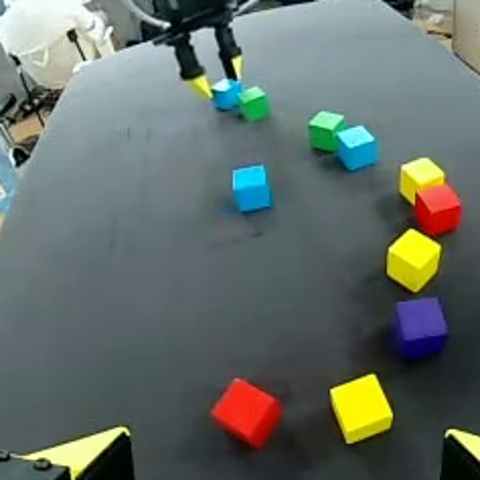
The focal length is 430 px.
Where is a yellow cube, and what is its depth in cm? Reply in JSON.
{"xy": [361, 408], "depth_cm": 24.6}
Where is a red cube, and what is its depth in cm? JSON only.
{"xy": [246, 412], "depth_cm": 25.5}
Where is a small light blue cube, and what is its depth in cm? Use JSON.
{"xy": [250, 179], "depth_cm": 39.0}
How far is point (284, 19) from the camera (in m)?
0.748
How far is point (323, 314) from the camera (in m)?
0.324
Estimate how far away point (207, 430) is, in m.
0.280
